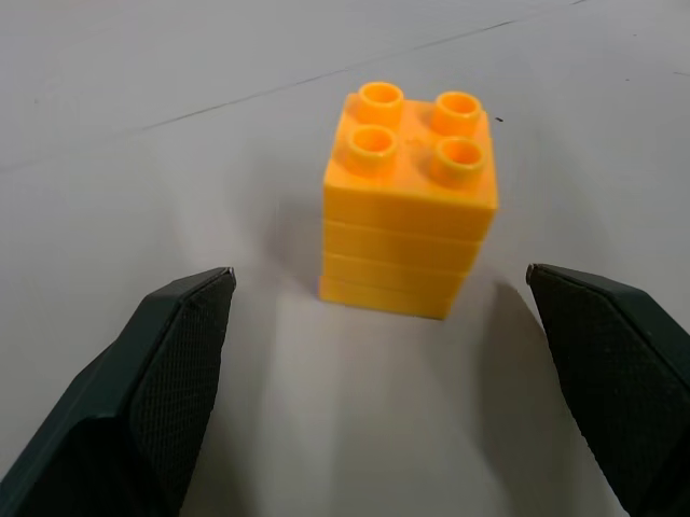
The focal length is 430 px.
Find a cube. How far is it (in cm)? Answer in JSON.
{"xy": [411, 205], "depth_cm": 7.8}
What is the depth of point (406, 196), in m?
0.076
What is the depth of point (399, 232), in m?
0.083
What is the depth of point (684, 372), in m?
0.057
